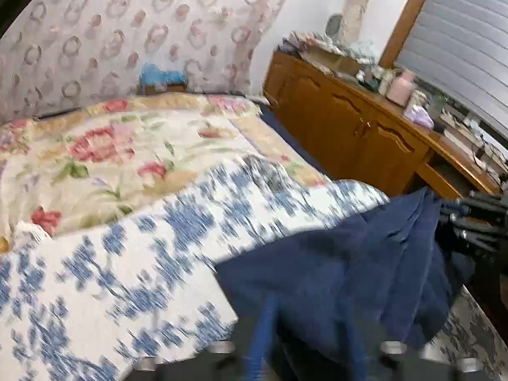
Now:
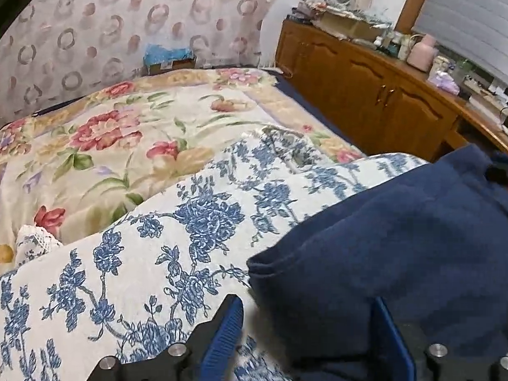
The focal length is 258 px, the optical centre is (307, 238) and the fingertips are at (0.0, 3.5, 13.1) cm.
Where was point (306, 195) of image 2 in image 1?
[264, 212]
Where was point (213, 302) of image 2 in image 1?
[188, 280]
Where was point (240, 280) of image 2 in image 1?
[209, 266]
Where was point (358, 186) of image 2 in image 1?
[307, 207]
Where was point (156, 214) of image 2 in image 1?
[150, 215]
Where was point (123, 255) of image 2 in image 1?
[124, 241]
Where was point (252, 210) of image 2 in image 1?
[221, 220]
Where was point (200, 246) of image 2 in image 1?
[182, 240]
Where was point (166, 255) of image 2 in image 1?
[156, 244]
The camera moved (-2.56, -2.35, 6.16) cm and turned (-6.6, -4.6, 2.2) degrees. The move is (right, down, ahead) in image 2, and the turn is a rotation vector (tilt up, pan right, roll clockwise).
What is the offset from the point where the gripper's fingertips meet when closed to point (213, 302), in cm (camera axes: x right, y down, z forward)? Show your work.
Same point in image 1: (188, 280)
Lens distortion: large, but it mostly cancels out here
Corrected for the turn = (188, 280) rotated by (6.6, 4.6, -2.2) degrees = (215, 253)
Parallax in y = 253 - 302 = -49 px
Pixels from centre = 253 - 238 = 15 px
Depth = (focal length * move down - pixels from centre * move ahead) / parallax = (258 * (-2.35) - 15 * 6.16) / (-49) = (-606.3 - 92.4) / (-49) = -698.7 / (-49) = 14.3 cm
Right of the camera ~ -5.6 cm
Down from the camera ~ 3.8 cm
Offset = (right, down, depth) - fingertips = (-5.6, 3.8, 14.3) - (0.0, 3.5, 13.1) = (-5.6, 0.3, 1.2) cm
Would the fingertips close on that exact spot? no
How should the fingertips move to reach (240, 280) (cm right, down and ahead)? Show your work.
Same point in image 1: (209, 266)
Lens distortion: small
Corrected for the turn = (209, 266) rotated by (6.6, 4.6, -2.2) degrees = (233, 239)
Parallax in y = 239 - 280 = -41 px
Pixels from centre = 239 - 238 = 1 px
Depth = (focal length * move down - pixels from centre * move ahead) / parallax = (258 * (-2.35) - 1 * 6.16) / (-41) = (-606.3 - 6.16) / (-41) = -612.46 / (-41) = 14.9 cm
Right of the camera ~ -4.0 cm
Down from the camera ~ 2.5 cm
Offset = (right, down, depth) - fingertips = (-4.0, 2.5, 14.9) - (0.0, 3.5, 13.1) = (-4.0, -1.0, 1.8) cm
Would the fingertips close on that exact spot? no
